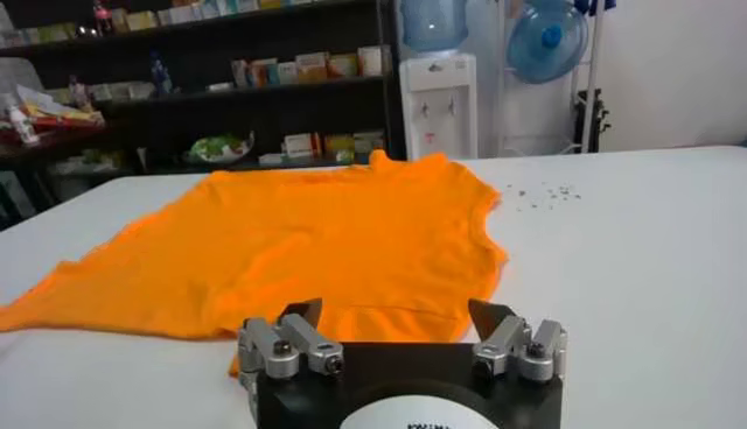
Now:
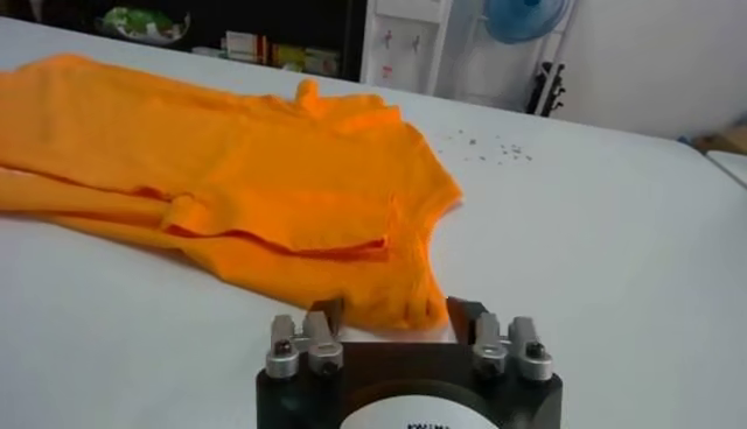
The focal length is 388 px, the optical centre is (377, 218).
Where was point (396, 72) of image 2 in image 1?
[438, 136]
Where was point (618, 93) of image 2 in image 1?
[666, 101]
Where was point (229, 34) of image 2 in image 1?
[287, 138]
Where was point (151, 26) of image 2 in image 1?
[225, 148]
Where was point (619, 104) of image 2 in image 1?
[671, 110]
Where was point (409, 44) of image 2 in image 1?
[445, 109]
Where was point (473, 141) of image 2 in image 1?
[522, 192]
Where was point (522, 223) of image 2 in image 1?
[582, 257]
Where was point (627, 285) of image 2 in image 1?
[695, 296]
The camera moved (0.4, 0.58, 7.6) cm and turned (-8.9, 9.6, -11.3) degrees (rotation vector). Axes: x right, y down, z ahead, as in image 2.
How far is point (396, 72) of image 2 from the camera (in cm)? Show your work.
Match in image 1: (438, 136)
Lens distortion: small
With the camera's turn undone = (438, 136) rotated by (8.9, -9.6, 11.3) degrees = (395, 80)
Disparity in y = 80 - 72 = 8 px, too small to triangulate
Estimated depth ≈ 150.0 cm
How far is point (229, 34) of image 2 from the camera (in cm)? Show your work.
Match in image 1: (287, 138)
Lens distortion: small
With the camera's turn undone = (287, 138) rotated by (8.9, -9.6, 11.3) degrees = (235, 42)
Disparity in y = 42 - 34 = 8 px, too small to triangulate
Estimated depth ≈ 171.8 cm
